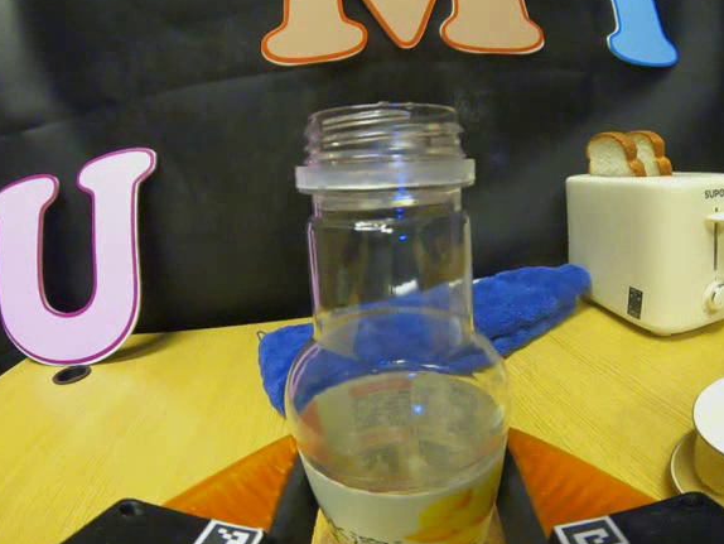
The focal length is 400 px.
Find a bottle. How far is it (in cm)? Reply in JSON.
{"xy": [394, 384], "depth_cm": 8.1}
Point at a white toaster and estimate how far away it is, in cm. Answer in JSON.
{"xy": [652, 226], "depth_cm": 30.9}
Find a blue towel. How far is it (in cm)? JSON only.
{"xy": [524, 298], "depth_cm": 39.1}
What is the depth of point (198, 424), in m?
0.258
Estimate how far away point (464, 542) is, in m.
0.091
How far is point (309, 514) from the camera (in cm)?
9.5
